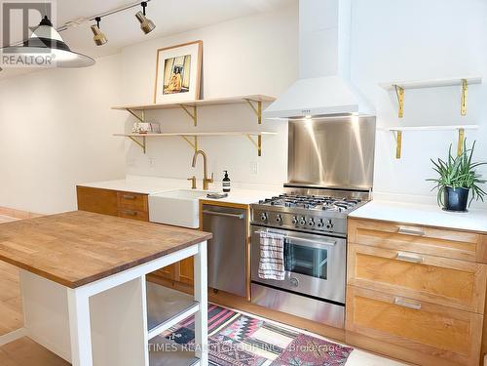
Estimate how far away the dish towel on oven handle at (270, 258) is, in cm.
254.5
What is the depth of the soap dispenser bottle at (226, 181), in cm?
331.1
